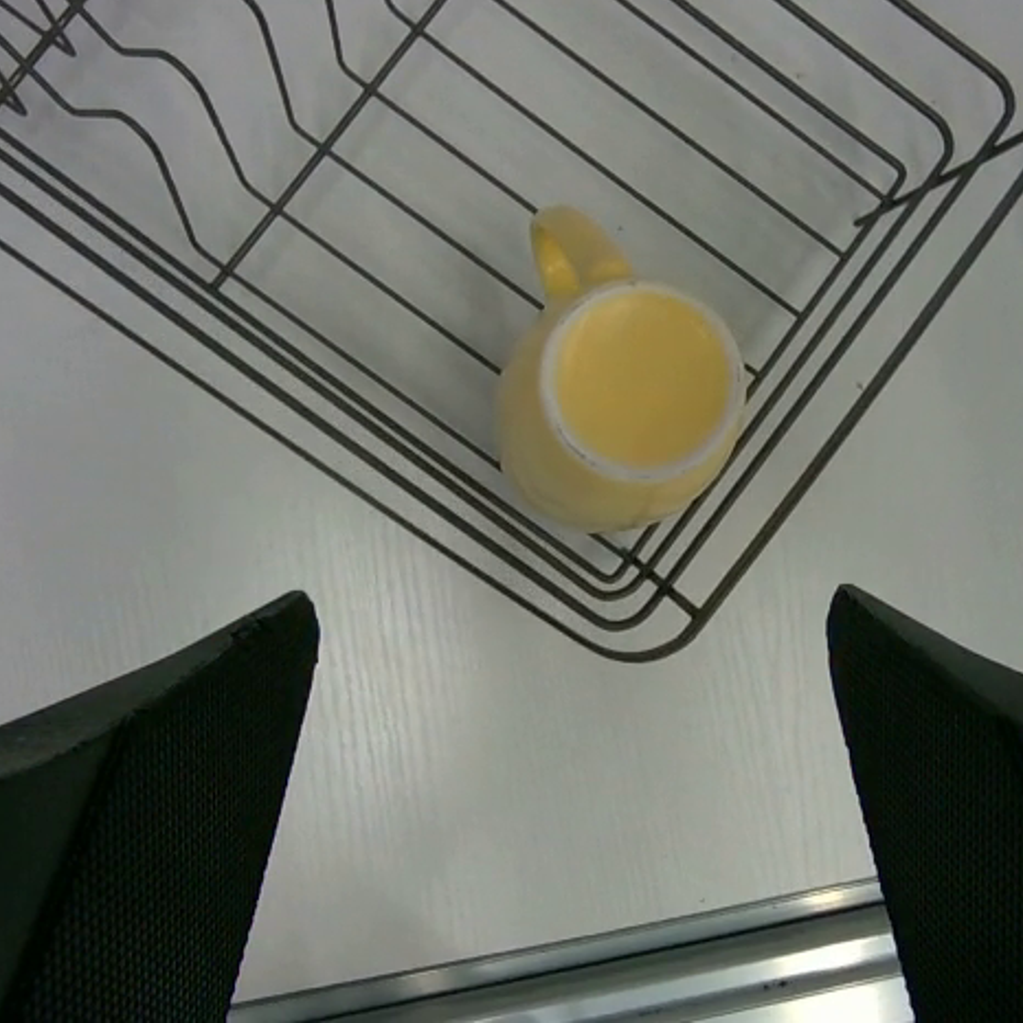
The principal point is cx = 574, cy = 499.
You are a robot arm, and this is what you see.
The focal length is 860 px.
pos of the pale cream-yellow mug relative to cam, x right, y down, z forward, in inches 0.5, -1.2, 9.1
